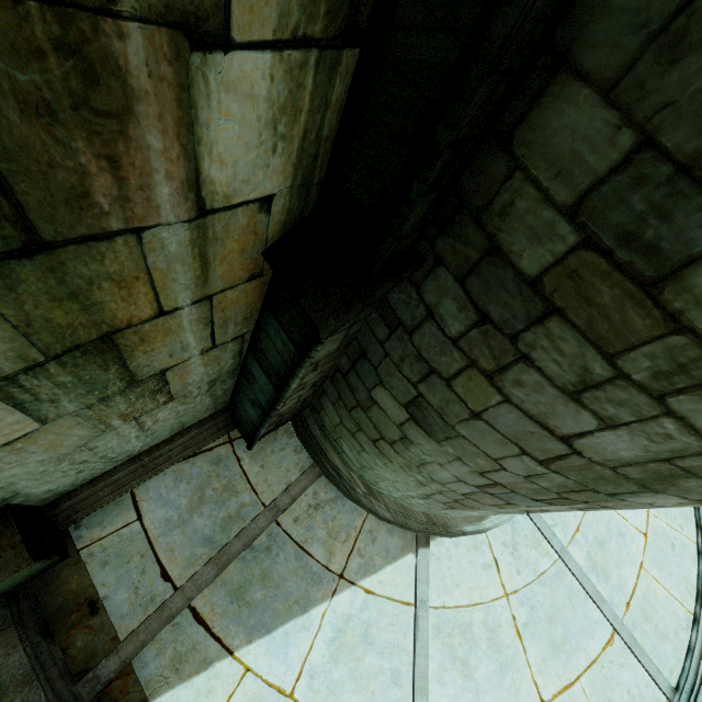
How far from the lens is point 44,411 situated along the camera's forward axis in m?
2.74

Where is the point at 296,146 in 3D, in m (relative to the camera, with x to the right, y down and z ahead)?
(-0.32, -1.20, 2.05)

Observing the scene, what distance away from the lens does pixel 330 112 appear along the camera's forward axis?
1996 millimetres

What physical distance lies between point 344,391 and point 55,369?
2.88 meters

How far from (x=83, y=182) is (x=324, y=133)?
1.29 m

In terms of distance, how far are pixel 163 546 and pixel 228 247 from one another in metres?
4.45

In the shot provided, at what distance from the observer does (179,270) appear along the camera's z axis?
233cm

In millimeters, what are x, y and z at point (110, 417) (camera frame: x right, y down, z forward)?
(-2397, 661, 3494)

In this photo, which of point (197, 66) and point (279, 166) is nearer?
point (197, 66)

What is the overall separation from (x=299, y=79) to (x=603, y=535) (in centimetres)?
893

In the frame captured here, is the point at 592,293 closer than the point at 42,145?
No

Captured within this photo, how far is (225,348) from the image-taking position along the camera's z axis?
3.77 m

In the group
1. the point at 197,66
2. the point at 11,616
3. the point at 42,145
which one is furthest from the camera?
the point at 11,616

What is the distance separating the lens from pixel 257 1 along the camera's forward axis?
1345 mm

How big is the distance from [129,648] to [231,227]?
5.16m

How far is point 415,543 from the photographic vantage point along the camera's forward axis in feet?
19.0

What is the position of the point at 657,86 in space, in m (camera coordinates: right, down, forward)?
(1.12, -0.97, 1.28)

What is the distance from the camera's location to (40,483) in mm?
3787

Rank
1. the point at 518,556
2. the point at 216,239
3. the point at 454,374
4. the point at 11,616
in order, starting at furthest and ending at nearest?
1. the point at 518,556
2. the point at 11,616
3. the point at 454,374
4. the point at 216,239

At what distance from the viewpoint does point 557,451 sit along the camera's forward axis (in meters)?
2.64

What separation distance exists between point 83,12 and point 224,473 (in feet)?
17.4

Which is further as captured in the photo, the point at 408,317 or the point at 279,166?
the point at 408,317

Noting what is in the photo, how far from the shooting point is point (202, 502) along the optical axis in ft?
16.8
